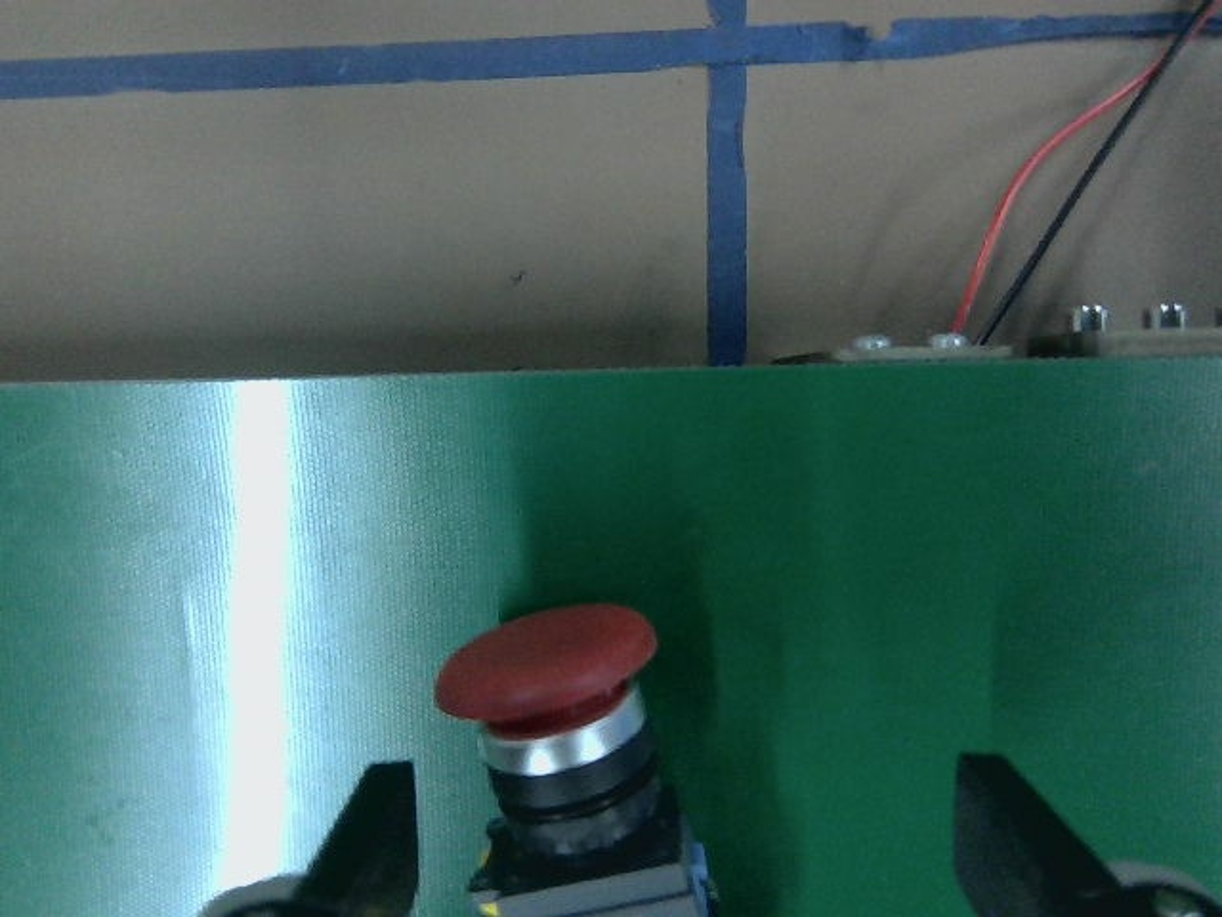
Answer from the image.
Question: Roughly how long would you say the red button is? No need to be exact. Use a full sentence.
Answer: Along its longest axis, the red button measures 0.04 meters.

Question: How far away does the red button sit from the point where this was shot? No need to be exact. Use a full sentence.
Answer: From the lens, the red button is about 0.15 meters away.

